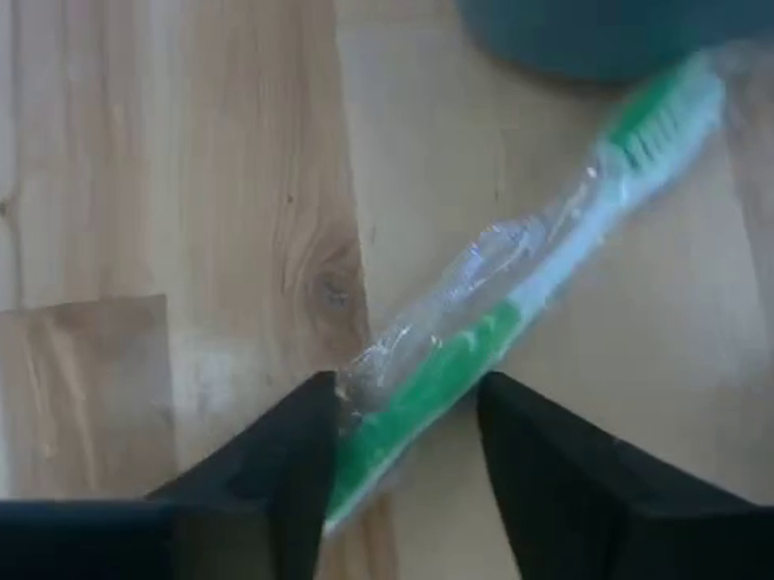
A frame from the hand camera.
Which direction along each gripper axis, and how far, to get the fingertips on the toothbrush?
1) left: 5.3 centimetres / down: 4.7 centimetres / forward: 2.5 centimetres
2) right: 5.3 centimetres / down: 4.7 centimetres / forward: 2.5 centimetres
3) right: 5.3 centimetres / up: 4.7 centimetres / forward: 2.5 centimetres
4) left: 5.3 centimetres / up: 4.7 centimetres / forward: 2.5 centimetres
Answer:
3
